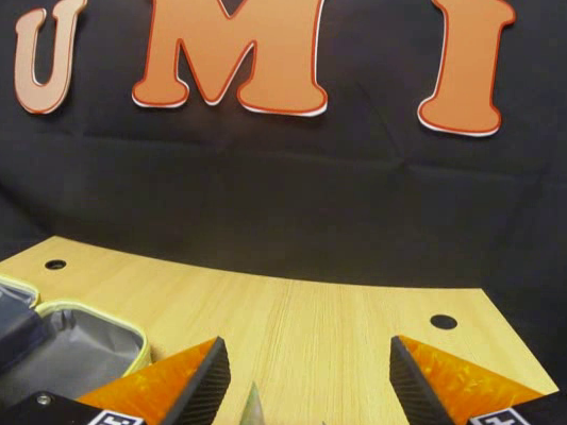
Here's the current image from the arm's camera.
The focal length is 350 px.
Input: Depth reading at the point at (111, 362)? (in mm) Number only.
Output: 386
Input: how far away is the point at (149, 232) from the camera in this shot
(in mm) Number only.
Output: 709
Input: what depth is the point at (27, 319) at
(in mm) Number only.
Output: 366
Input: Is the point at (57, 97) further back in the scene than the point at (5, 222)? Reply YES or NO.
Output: NO
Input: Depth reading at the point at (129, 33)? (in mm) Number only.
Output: 528
